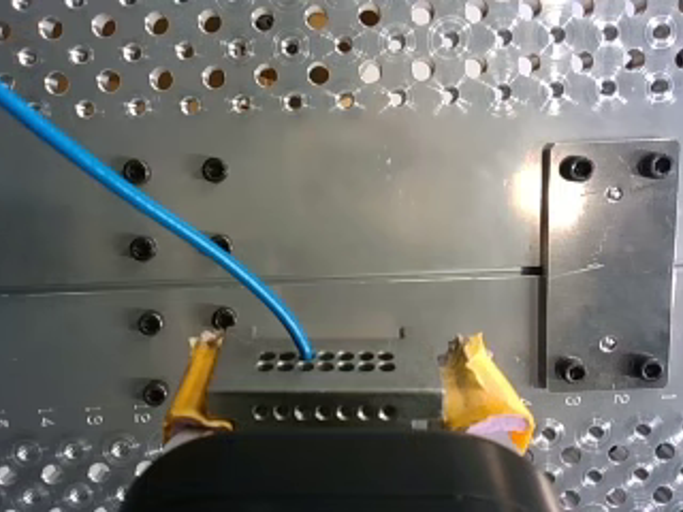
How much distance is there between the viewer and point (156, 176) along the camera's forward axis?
0.826 feet

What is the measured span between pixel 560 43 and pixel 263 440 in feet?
0.72

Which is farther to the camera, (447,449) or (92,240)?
(92,240)

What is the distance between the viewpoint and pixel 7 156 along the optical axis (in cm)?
24.9

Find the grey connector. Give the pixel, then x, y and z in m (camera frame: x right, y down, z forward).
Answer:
(325, 361), at (-0.003, 0.019, 0.114)

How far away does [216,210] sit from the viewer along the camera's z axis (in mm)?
254

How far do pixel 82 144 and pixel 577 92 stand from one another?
0.630 feet

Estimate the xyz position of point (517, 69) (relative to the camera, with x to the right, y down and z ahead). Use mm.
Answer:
(67, -71, 250)

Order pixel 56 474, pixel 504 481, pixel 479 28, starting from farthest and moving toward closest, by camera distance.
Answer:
pixel 56 474, pixel 479 28, pixel 504 481

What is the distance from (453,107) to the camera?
0.824 feet

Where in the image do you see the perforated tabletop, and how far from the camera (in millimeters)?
(1, 449), 267 millimeters

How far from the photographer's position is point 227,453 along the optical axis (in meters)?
0.08

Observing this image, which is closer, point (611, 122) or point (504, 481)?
point (504, 481)

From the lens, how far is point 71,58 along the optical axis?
24.5cm

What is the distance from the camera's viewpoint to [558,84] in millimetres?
251

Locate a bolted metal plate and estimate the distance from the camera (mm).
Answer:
(609, 261), 257 mm

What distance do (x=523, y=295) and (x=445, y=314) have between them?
33mm

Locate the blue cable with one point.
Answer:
[139,195]

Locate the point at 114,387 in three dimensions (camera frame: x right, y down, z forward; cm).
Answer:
(-9.4, 5.5, 26.4)

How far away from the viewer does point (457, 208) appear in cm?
25.7

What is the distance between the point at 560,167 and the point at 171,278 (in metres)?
0.16
